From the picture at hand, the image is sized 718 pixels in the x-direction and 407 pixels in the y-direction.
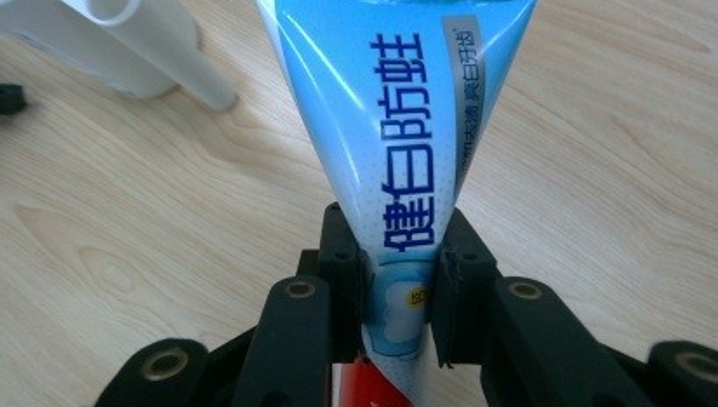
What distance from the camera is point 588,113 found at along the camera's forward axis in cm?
20.7

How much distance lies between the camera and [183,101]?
240 mm

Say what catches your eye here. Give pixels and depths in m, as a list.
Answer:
- toothpaste tube (405, 143): 0.073 m

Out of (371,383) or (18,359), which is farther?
(18,359)

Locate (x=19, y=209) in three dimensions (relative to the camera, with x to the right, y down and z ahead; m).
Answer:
(-0.223, 0.004, 0.245)

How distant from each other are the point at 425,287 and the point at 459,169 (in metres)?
0.027

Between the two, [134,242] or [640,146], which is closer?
[640,146]

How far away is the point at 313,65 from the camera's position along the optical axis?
2.83 inches

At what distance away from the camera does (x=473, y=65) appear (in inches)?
2.88

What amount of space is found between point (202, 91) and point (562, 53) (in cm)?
20.3

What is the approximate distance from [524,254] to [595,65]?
0.114m

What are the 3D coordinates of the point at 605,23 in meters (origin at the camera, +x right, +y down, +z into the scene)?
(0.140, -0.102, 0.214)

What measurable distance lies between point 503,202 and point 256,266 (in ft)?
0.471

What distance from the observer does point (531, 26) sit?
219 millimetres

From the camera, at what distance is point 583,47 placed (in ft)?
0.699

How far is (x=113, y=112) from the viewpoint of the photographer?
0.826 ft

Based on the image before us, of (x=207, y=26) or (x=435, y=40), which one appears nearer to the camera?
(x=435, y=40)

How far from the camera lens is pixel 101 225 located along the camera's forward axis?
23.6 cm
